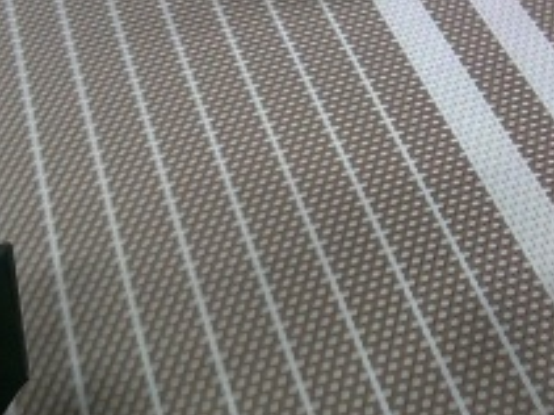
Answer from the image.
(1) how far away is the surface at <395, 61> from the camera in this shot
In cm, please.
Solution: It's about 14.0 cm away.
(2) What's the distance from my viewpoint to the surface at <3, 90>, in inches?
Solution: The surface at <3, 90> sits about 5.3 in away.
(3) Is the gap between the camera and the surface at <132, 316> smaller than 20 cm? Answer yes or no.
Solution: yes
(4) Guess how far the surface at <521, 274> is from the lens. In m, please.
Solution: 0.112 m, roughly.
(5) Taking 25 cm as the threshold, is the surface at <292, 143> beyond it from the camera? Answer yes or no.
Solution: no
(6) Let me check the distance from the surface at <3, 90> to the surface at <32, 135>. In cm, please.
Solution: About 1.7 cm apart.
